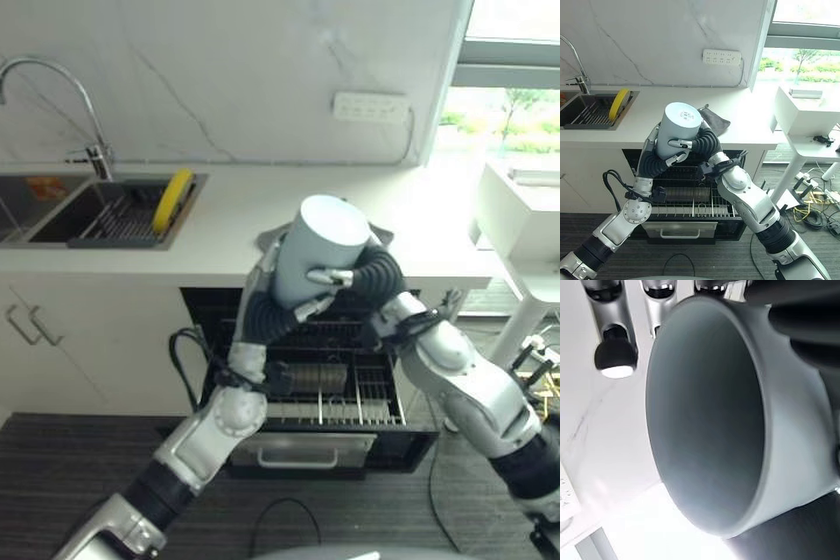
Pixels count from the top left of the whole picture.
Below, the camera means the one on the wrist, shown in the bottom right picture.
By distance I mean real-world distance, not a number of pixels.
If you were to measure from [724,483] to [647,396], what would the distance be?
0.185 ft

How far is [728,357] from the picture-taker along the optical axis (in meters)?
0.128

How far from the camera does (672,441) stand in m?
0.141

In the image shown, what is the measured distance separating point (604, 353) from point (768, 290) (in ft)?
0.246

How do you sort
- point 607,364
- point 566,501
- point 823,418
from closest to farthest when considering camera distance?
point 823,418 → point 607,364 → point 566,501

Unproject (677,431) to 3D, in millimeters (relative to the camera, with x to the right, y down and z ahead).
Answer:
(-12, 6, 141)

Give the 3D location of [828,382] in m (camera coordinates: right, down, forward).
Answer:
(0.034, -0.010, 0.072)

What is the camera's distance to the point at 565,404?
0.757 metres

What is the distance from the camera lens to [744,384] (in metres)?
0.135

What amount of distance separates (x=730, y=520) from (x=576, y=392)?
766 mm

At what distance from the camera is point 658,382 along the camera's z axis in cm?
13.4

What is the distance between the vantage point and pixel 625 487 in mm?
859

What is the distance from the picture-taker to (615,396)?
845 millimetres

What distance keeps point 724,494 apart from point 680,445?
0.111 feet

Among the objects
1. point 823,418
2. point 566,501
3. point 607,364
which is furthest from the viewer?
point 566,501

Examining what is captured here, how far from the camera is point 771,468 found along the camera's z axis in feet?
0.256

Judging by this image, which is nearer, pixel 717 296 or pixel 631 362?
pixel 717 296

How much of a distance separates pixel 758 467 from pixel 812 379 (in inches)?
2.19

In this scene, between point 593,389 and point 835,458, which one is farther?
point 593,389

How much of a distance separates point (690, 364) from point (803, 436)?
0.067m

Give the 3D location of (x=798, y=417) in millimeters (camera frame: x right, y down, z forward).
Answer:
(29, -1, 81)

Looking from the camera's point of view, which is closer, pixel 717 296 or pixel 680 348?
pixel 717 296

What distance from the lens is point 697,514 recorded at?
117 millimetres
